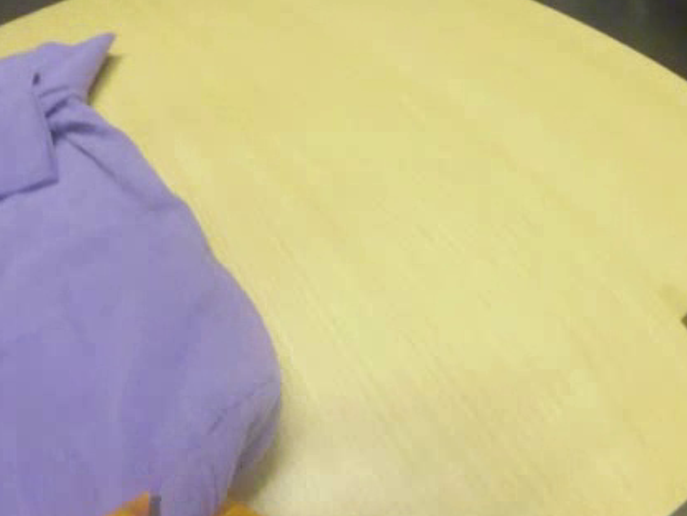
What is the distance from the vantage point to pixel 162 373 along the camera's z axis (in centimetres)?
18.7

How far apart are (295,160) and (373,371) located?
14.2cm

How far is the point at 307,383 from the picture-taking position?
0.641 feet

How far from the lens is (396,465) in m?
0.173

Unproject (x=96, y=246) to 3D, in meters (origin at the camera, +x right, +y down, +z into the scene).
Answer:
(-0.117, -0.007, 0.233)

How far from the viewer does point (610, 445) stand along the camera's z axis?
0.174m

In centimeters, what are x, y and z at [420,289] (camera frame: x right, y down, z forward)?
(3.4, 1.5, 22.4)

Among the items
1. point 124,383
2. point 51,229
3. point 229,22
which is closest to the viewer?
point 124,383

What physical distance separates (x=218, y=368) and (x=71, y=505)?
80mm

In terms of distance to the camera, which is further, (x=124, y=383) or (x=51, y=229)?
(x=51, y=229)

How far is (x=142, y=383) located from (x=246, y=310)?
52 mm

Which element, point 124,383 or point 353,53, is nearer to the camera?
point 124,383

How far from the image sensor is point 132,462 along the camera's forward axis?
16.2cm

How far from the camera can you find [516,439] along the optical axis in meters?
0.179

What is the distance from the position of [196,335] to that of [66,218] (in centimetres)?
11.5

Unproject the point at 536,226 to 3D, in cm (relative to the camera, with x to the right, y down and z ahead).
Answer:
(9.6, -1.7, 24.8)

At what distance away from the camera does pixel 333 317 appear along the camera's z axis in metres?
0.216

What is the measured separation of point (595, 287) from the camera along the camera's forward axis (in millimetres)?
223

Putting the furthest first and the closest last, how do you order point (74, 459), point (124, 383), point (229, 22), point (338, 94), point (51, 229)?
point (229, 22), point (338, 94), point (51, 229), point (124, 383), point (74, 459)

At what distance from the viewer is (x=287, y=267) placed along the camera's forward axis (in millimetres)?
233

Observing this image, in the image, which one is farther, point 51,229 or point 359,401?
point 51,229

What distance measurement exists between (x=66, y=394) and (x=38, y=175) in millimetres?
159

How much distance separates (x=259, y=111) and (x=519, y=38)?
0.230 metres
